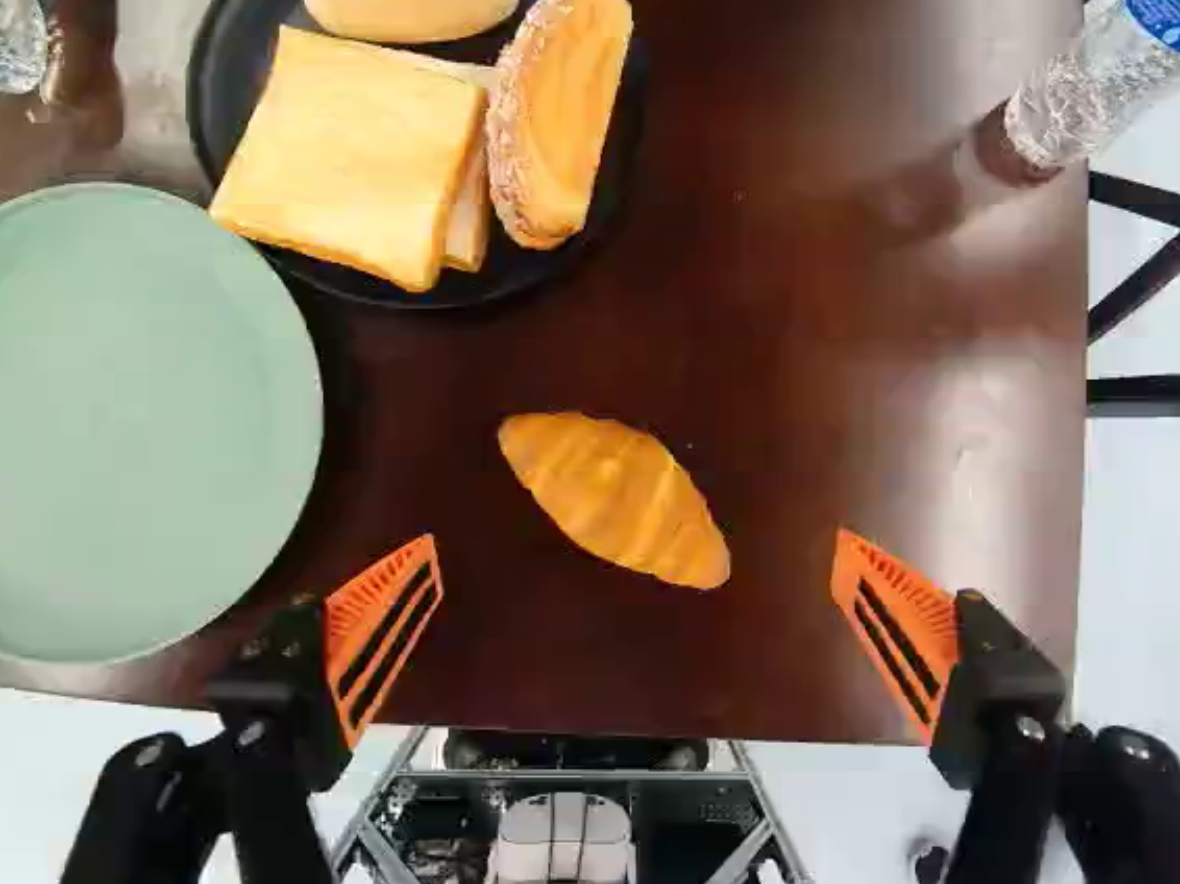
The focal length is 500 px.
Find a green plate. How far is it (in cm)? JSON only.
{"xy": [128, 428], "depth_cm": 26.9}
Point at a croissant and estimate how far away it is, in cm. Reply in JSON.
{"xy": [616, 497], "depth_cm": 24.6}
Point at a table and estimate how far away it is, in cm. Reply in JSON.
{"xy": [866, 28], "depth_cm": 31.4}
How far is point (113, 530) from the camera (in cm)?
26.5
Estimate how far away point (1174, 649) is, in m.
1.059
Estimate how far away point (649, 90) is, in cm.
30.3
